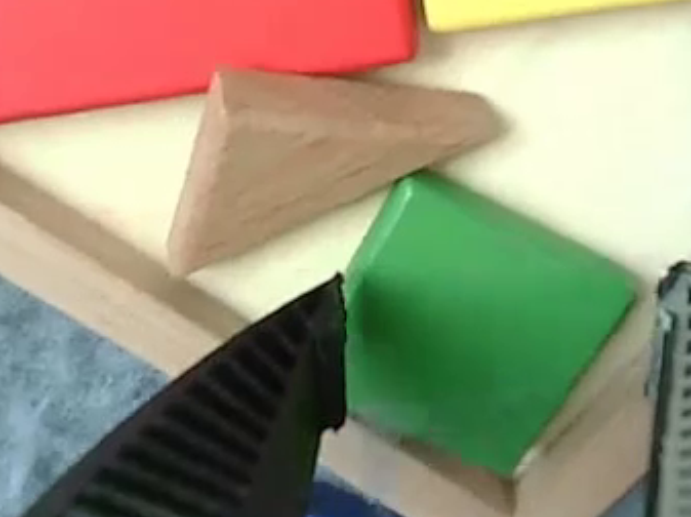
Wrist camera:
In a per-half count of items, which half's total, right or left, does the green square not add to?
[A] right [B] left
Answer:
[B] left
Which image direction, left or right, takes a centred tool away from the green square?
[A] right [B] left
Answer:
[B] left
